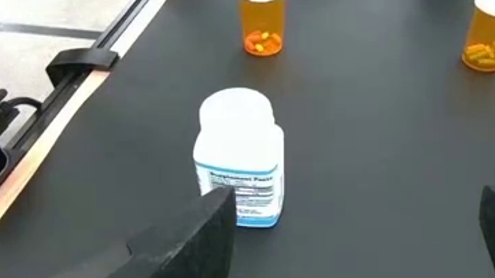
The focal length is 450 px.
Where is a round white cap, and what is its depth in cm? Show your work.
Position in the image: (237, 106)
Edge pixels: (200, 110), (269, 103)
Size in pixels = sqrt((269 - 200)^2 + (110 - 103)^2) = 69 px
Physical size ≈ 3.8 cm
Depth = focal length * physical size / size in pixels = 450 * 3.8 / 69 = 24.8 cm
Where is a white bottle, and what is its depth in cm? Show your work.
Position in the image: (240, 139)
Edge pixels: (194, 157), (283, 157)
Size in pixels = 283 - 194 = 89 px
Physical size ≈ 5.0 cm
Depth = focal length * physical size / size in pixels = 450 * 5.0 / 89 = 25.3 cm
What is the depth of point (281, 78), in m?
0.406
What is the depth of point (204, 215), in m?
0.085
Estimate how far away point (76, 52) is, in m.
0.414
